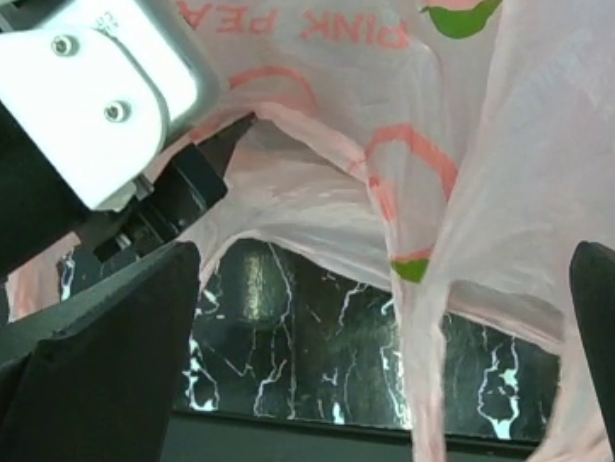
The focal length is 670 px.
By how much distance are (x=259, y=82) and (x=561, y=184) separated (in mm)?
166

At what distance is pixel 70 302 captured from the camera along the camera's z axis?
114 millimetres

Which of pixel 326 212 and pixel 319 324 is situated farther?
pixel 319 324

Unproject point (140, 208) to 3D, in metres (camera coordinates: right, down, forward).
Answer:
(-0.061, -0.009, 0.255)

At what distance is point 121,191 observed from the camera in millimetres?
189

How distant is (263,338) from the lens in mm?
461

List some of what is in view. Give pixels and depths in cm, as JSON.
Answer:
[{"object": "bag", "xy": [520, 12], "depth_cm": 25.3}]

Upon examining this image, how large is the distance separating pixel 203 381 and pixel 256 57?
0.245 meters

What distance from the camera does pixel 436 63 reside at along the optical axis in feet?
0.994

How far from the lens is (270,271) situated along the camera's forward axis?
461mm

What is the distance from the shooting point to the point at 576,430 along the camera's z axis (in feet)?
0.719

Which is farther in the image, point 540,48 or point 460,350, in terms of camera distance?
point 460,350

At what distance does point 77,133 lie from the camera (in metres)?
0.174

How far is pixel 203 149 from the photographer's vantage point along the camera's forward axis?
0.918 ft

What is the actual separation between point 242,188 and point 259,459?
20.5 cm

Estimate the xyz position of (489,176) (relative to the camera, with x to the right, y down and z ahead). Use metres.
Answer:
(0.067, -0.020, 0.240)

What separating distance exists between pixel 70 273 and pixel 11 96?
40.5 cm

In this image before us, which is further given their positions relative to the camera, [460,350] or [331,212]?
[460,350]
